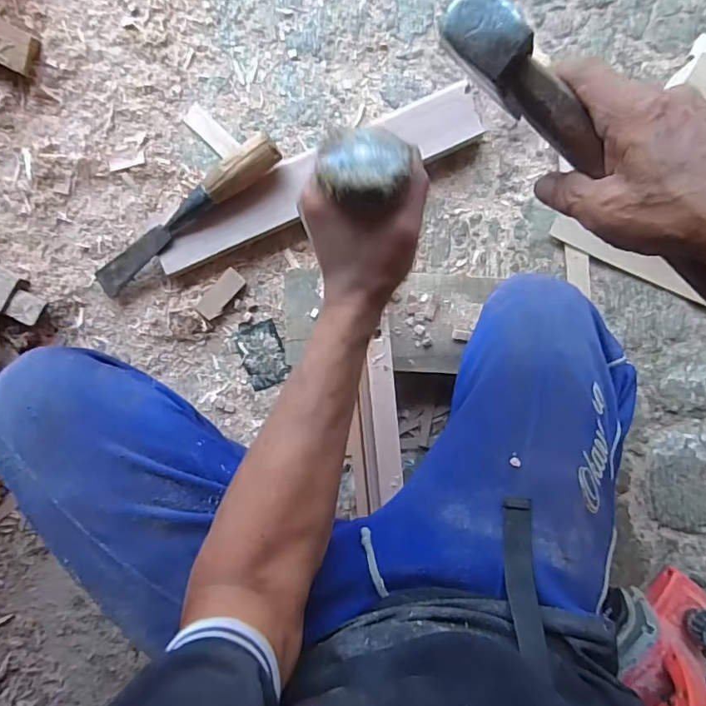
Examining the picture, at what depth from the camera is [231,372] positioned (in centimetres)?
66.5

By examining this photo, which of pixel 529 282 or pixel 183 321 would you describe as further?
pixel 183 321

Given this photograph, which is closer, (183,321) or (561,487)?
(561,487)

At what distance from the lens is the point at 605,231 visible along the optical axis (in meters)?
0.273

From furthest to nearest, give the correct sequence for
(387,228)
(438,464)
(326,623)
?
(438,464) > (326,623) > (387,228)

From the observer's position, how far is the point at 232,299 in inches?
25.81

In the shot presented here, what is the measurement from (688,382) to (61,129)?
86.4 cm

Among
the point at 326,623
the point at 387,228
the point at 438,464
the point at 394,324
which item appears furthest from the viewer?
the point at 394,324

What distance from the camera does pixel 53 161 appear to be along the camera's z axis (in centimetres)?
64.5

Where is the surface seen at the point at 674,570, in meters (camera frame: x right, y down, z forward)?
(0.416, 0.282, 0.617)

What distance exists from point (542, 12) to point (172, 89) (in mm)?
467

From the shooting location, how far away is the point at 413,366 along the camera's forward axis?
23.50 inches

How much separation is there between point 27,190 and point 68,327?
178 mm

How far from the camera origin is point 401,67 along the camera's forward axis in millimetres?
645

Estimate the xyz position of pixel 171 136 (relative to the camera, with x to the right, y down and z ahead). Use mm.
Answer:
(-230, -273, 651)

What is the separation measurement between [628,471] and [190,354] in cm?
60.1

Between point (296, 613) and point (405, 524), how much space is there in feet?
0.431

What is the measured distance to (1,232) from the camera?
2.142ft

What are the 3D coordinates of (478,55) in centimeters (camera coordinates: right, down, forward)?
(6.8, -15.9, 27.5)

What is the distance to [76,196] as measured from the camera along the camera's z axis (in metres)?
0.651

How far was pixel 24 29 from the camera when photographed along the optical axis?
62.9 cm

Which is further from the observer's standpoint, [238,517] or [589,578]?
[589,578]

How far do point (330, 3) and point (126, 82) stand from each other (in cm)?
27.3
